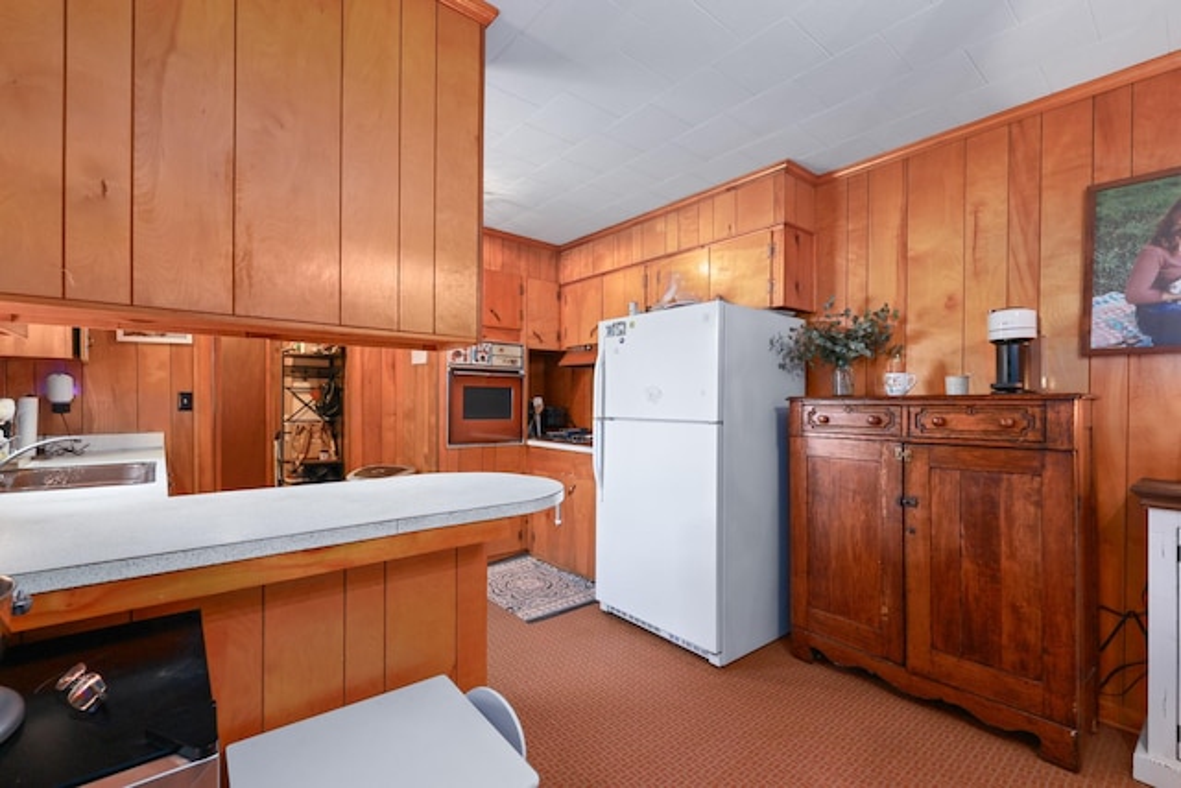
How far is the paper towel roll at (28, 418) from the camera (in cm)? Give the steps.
Opposite edges: (28, 396), (25, 446)
Actual span ≈ 23.0 cm
Span in pixels = √((28 − 25)² + (446 − 396)²) = 50 px
Focal length ≈ 550 px
Distance from the camera = focal length × actual span / span in pixels = 550 × 23.0 / 50 = 253.0 cm
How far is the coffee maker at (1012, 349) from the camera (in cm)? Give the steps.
Opposite edges: (1012, 307), (1012, 392)
Actual span ≈ 33.4 cm
Span in pixels = 392 − 307 = 85 px
Distance from the camera = focal length × actual span / span in pixels = 550 × 33.4 / 85 = 216.1 cm
